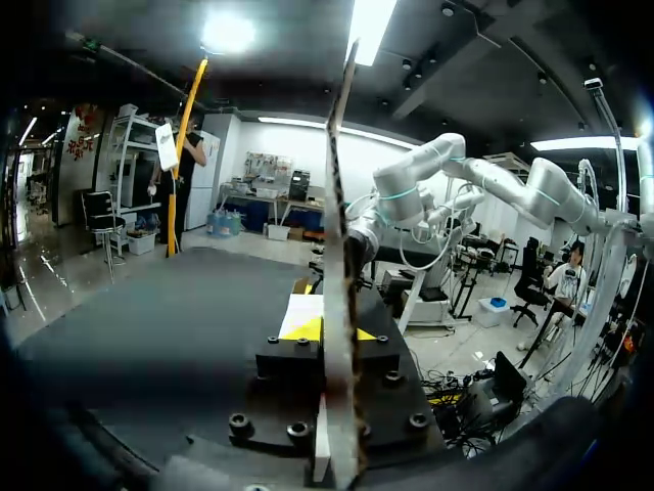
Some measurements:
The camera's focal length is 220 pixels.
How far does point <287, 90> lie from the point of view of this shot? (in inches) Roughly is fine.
approximately 150 in
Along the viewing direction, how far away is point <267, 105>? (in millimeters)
approximately 4026 mm
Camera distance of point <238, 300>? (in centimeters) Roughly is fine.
approximately 44 cm
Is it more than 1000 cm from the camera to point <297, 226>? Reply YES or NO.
NO
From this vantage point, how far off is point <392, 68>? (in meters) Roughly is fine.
approximately 2.50 m
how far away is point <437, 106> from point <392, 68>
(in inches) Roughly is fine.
approximately 55 in
